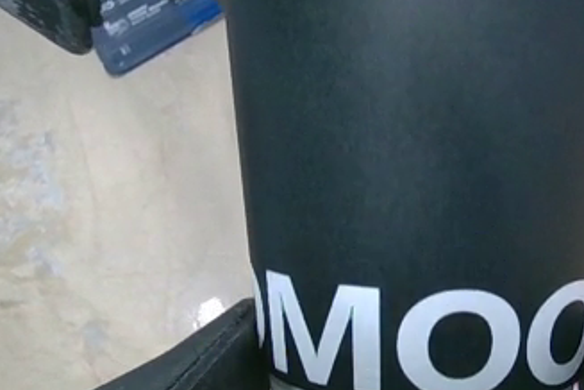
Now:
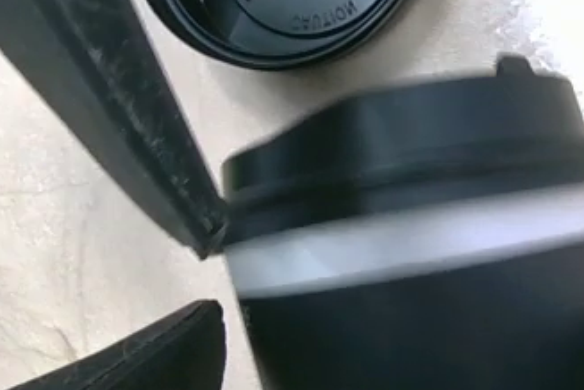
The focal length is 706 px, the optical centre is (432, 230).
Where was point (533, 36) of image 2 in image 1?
hidden
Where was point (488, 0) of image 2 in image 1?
hidden
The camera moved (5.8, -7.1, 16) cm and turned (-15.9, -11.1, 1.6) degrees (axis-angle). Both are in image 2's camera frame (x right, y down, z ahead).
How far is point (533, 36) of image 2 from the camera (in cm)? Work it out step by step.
Same point in image 1: hidden, so can't triangulate
Depth by eye ~ 19.8 cm
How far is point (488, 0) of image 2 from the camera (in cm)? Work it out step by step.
Same point in image 1: hidden, so can't triangulate
Depth by eye ~ 20.4 cm
